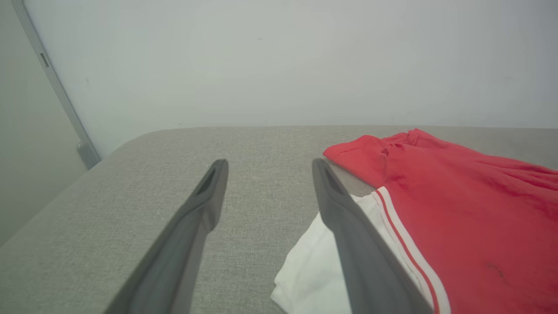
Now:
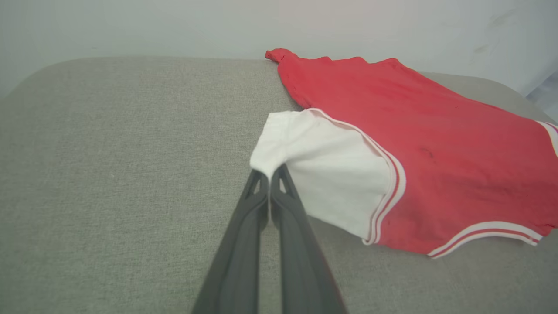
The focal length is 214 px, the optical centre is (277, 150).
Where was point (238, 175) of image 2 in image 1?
[260, 220]
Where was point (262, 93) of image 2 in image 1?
[296, 151]
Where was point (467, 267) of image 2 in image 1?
out of view
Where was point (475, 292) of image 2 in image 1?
out of view
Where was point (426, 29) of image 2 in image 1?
[479, 86]
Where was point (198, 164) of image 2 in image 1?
[227, 208]
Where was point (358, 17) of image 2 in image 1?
[399, 83]
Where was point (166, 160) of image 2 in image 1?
hidden
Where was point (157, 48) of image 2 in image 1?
[222, 122]
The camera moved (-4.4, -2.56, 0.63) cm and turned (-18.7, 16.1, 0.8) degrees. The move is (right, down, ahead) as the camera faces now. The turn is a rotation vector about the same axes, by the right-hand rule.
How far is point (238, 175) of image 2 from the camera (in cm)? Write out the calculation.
Match in image 1: (260, 220)
Lens distortion: small
Corrected for the turn = (260, 220) rotated by (18.7, -16.1, -0.8) degrees = (199, 150)
Parallax in x = 199 − 238 = -39 px
Pixels from centre = 199 − 277 = -78 px
Depth = (focal length × move right − pixels from centre × move ahead) ÷ parallax = (214 × (-4.4) − (-78) × 0.63) ÷ (-39) = (-941.6 − (-49.14)) ÷ (-39) = -892.46 ÷ (-39) = 22.9 cm
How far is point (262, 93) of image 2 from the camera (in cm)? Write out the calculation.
Match in image 1: (296, 151)
Lens distortion: small
Corrected for the turn = (296, 151) rotated by (18.7, -16.1, -0.8) degrees = (234, 78)
Parallax in x = 234 − 262 = -28 px
Pixels from centre = 234 − 277 = -43 px
Depth = (focal length × move right − pixels from centre × move ahead) ÷ parallax = (214 × (-4.4) − (-43) × 0.63) ÷ (-28) = (-941.6 − (-27.09)) ÷ (-28) = -914.51 ÷ (-28) = 32.7 cm
